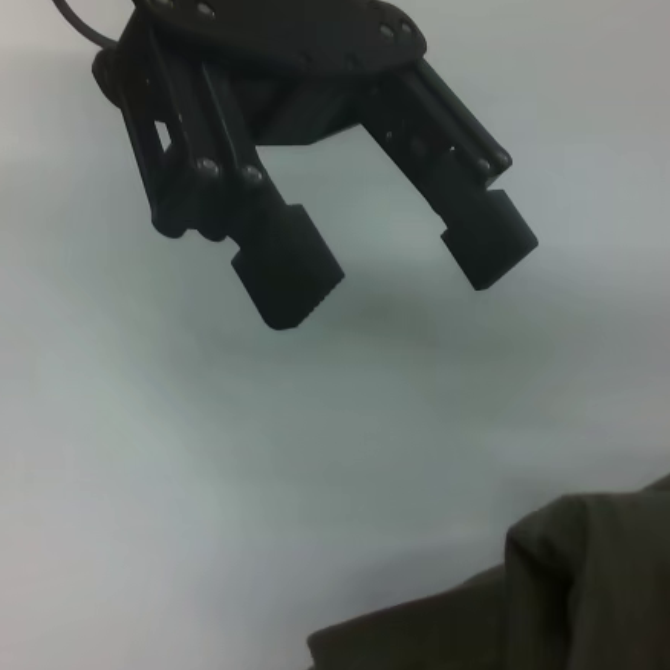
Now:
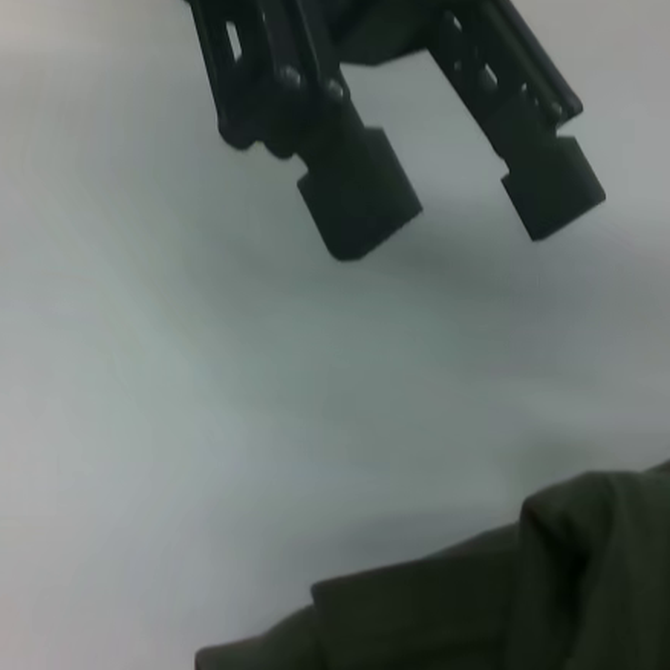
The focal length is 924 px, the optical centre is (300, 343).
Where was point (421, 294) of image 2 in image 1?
[383, 353]
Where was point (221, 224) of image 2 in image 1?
[185, 307]
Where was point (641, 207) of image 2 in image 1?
[588, 247]
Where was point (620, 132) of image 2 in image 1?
[561, 179]
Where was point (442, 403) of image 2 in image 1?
[412, 455]
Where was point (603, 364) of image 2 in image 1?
[565, 402]
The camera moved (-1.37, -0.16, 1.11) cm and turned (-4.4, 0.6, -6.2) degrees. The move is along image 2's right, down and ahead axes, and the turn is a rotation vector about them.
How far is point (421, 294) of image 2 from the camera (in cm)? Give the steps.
In image 1: (383, 353)
Lens distortion: small
Corrected for the turn = (383, 353) rotated by (4.4, -0.6, 6.2) degrees = (376, 291)
Shift in x = 376 - 421 = -45 px
Pixels from centre = 376 - 300 = 76 px
Depth = (focal length * move right - pixels from centre * move ahead) / shift = (924 * (-1.37) - 76 * 1.11) / (-45) = (-1265.88 - 84.36) / (-45) = -1350.24 / (-45) = 30.0 cm
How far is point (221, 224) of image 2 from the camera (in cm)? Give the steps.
In image 1: (185, 307)
Lens distortion: small
Corrected for the turn = (185, 307) rotated by (4.4, -0.6, 6.2) degrees = (183, 223)
Shift in x = 183 - 221 = -38 px
Pixels from centre = 183 - 300 = -117 px
Depth = (focal length * move right - pixels from centre * move ahead) / shift = (924 * (-1.37) - (-117) * 1.11) / (-38) = (-1265.88 - (-129.87)) / (-38) = -1136.01 / (-38) = 29.9 cm
